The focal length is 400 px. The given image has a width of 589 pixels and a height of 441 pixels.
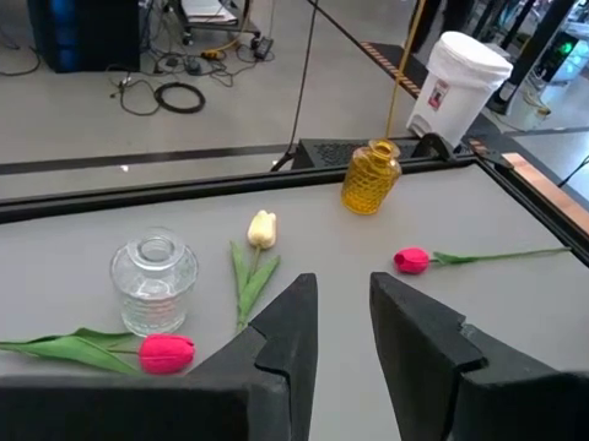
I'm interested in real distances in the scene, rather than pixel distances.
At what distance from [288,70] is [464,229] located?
258.0 cm

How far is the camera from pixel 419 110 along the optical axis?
257.3 centimetres

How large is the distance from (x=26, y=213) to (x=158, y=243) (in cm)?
19.6

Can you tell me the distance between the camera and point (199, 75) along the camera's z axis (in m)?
2.535

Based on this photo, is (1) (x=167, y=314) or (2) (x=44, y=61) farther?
(2) (x=44, y=61)

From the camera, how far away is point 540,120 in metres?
3.408

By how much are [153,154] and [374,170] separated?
5.127ft

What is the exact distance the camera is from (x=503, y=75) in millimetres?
2177

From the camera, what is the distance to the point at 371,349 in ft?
1.391

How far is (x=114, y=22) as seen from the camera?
2139 millimetres

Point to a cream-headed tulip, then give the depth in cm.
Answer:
(260, 229), 47.1 cm

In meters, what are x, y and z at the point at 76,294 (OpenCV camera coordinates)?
(-0.209, 0.071, 0.384)

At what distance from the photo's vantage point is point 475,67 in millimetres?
2144

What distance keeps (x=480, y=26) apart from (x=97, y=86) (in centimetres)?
372.0

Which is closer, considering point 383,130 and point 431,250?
point 431,250

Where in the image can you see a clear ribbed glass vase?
[155,284]

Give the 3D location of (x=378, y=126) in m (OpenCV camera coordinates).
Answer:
(0.563, -0.624, 2.643)

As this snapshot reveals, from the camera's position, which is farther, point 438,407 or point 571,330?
point 571,330

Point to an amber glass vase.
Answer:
(371, 175)

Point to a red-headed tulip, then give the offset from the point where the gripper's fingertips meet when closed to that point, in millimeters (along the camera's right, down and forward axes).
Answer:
[163, 353], offset (-124, 93, 230)

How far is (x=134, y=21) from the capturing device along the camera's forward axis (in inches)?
86.08
